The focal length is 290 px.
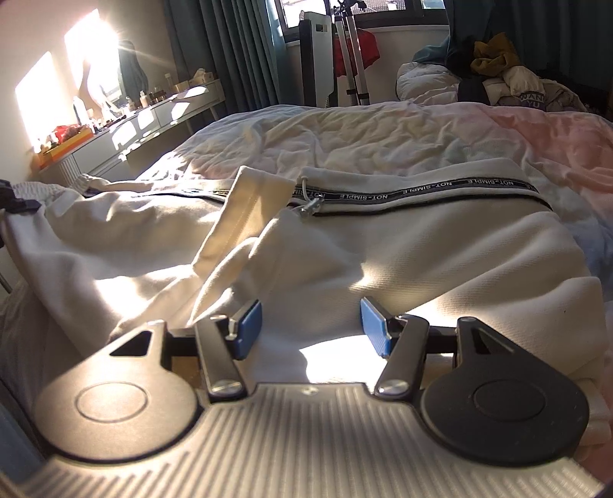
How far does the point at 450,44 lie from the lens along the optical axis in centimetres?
94.7

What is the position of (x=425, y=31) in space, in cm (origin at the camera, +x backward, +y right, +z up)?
(-114.1, 61.3, 111.8)

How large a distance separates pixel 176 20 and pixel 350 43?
1331 millimetres

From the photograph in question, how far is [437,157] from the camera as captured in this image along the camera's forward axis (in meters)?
0.36

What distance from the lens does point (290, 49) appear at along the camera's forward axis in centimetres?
148.0

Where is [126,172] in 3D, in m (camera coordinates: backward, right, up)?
(-1.126, -0.885, 0.320)

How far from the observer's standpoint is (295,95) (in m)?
1.64

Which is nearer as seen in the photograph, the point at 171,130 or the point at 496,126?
the point at 496,126

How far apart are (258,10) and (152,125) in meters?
0.93

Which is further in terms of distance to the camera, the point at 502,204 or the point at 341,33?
the point at 341,33

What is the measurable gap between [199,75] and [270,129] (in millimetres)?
1434

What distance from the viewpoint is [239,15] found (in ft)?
4.33

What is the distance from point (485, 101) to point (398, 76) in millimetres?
464

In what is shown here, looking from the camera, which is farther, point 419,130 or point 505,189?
point 419,130

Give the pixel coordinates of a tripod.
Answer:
(352, 54)

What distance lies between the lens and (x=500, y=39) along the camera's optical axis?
0.80 metres

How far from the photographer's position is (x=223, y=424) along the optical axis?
0.149 feet

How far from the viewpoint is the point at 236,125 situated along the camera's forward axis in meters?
0.59
